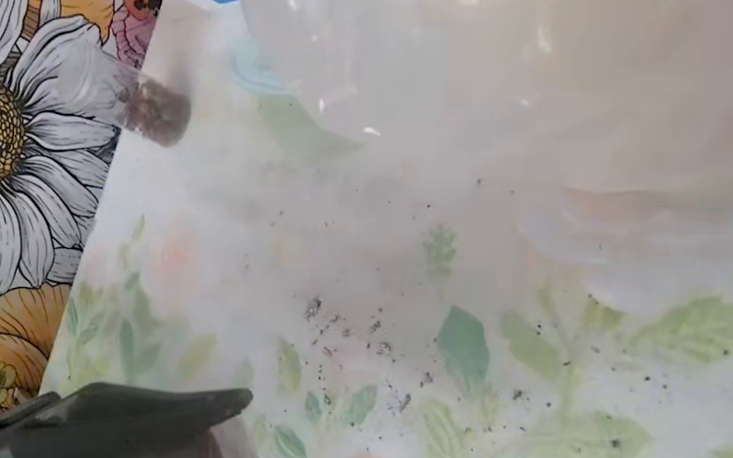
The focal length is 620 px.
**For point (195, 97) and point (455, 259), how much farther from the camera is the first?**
Around 20.2 cm, I think.

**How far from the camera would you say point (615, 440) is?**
It's roughly 33.1 cm from the lens.

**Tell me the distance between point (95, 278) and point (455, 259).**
About 43.1 cm apart.

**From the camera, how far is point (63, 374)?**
Estimated at 62.9 cm.

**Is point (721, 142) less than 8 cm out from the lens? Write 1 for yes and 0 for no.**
0

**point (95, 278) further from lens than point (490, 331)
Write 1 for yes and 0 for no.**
1

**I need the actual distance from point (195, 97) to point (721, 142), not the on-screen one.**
About 51.2 cm.

